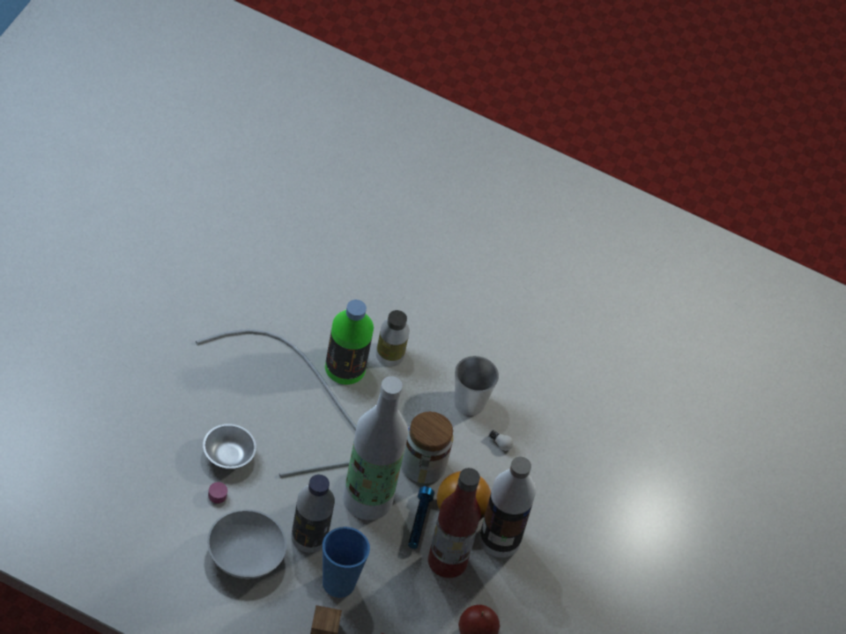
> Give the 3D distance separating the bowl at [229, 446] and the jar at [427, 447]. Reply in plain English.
Best guess: 31 cm.
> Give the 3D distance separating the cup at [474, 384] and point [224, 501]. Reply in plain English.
Best guess: 45 cm.
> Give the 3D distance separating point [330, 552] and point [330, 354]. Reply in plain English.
Best guess: 36 cm.
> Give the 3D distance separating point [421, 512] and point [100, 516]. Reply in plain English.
Best guess: 48 cm.
